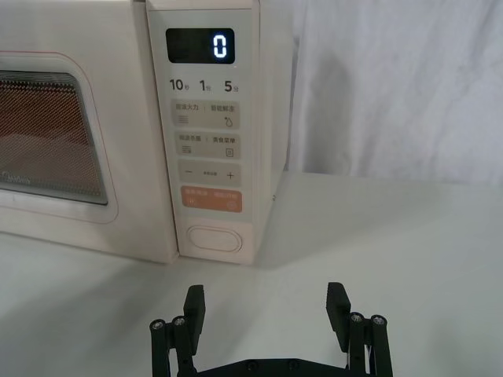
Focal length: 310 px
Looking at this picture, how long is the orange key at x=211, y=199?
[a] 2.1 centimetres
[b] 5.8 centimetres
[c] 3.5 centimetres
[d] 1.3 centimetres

b

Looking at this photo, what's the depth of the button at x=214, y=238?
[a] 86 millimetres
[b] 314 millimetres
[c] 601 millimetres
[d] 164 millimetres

b

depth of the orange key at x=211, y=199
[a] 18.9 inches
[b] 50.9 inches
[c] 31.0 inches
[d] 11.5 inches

d

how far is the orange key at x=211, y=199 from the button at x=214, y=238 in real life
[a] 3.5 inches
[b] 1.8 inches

b

